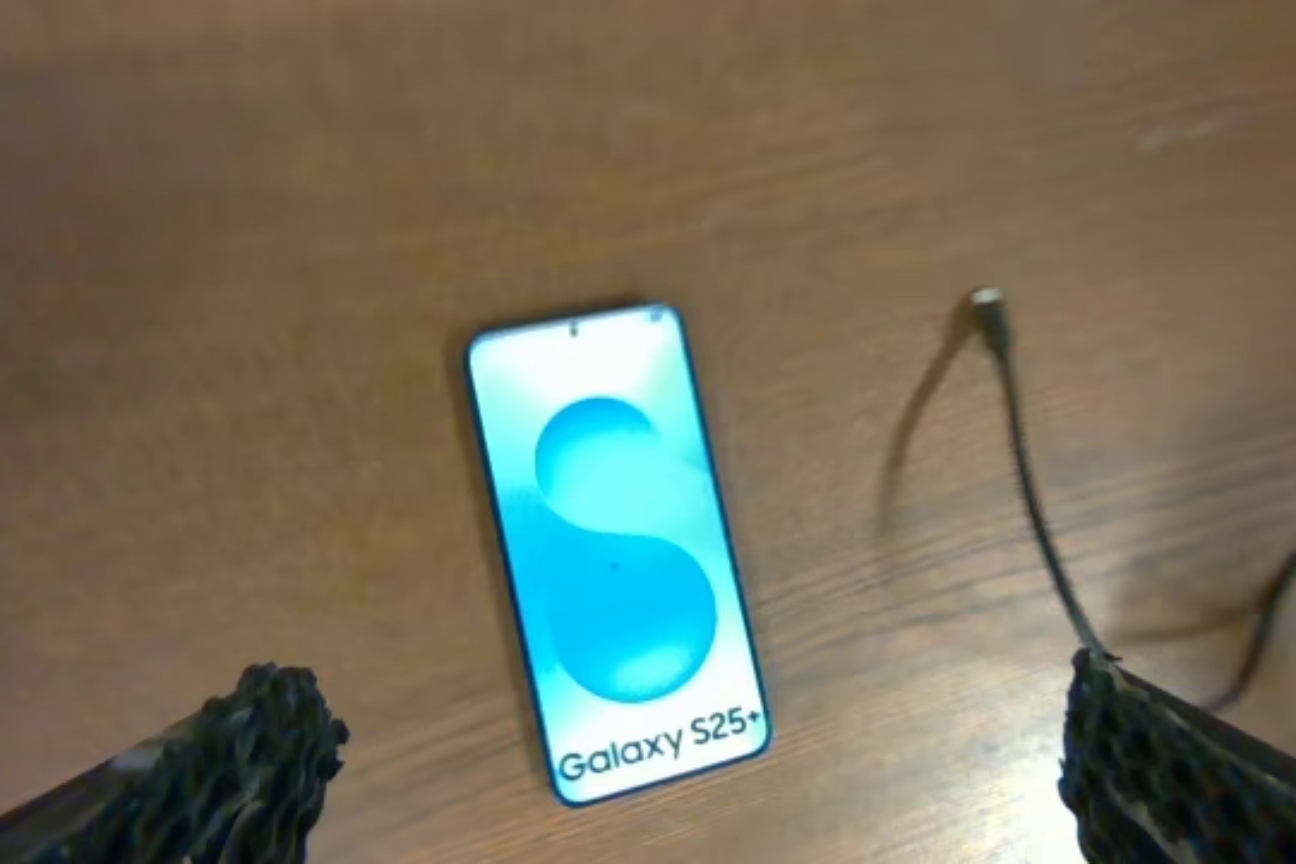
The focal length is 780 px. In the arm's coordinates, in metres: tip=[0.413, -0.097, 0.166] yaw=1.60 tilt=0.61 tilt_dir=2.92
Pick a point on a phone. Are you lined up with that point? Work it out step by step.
Phone: pixel (591, 423)
Going straight down, the gripper lands at: (609, 598)
Error right in the picture ≈ -0.007 m
Error up in the picture ≈ 0.058 m
Picture right, in the arm's axes = (cos(yaw), sin(yaw)) = (cos(1.60), sin(1.60)) = (-0.029, 1.000)
Picture up, in the arm's axes = (-sin(yaw), cos(yaw)) = (-1.000, -0.029)
Move = error right × picture right + error up × picture up = -0.007 × (-0.029, 1.000) + 0.058 × (-1.000, -0.029) = (-0.058, -0.009) m
Target = tip + move = (0.413, -0.097) + (-0.058, -0.009) = (0.355, -0.106) m
Distance to move = √((-0.058)² + (-0.009)²) = 0.059 m
Lined up (within 0.02 m)? 0.059 ≥ 0.02, so no
